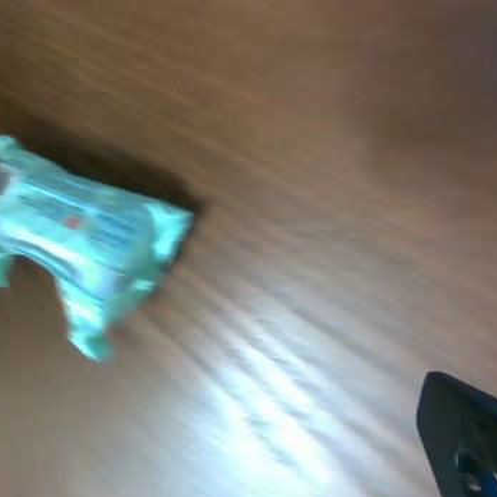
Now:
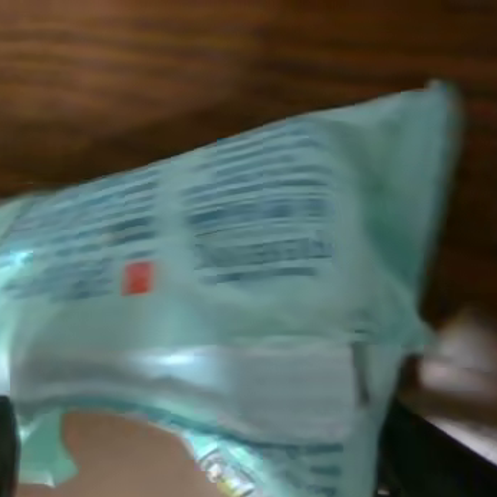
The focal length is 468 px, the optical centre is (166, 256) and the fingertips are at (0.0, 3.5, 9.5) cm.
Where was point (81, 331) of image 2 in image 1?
[42, 229]
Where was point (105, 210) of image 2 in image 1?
[73, 192]
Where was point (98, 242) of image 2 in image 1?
[65, 202]
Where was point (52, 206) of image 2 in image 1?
[56, 176]
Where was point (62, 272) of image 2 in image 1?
[47, 205]
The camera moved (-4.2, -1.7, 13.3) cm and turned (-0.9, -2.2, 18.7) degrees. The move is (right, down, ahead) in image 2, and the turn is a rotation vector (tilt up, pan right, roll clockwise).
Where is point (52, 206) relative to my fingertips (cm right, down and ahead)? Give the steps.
Same point in image 1: (56, 176)
Lens distortion: too large to triangulate
Estimated depth ≈ 10.4 cm
Right of the camera = (x - centre x) · depth / focal length = (52 - 166) · 10.4 / 468 = -2.5 cm
Down from the camera = (y - centre y) · depth / focal length = (206 - 256) · 10.4 / 468 = -1.1 cm
Offset = (right, down, depth) - fingertips = (-2.5, -1.1, 10.4) - (0.0, 3.5, 9.5) = (-2.5, -4.6, 0.9) cm
If I closed now, would that point be between the fingertips? no
